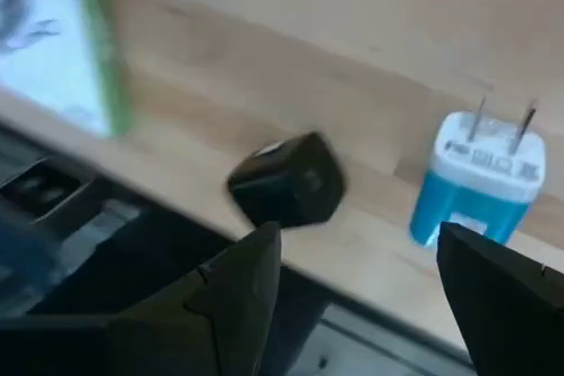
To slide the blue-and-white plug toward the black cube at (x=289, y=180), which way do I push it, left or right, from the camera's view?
Left.
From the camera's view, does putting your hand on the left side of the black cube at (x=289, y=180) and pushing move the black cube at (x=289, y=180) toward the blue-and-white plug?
Yes.
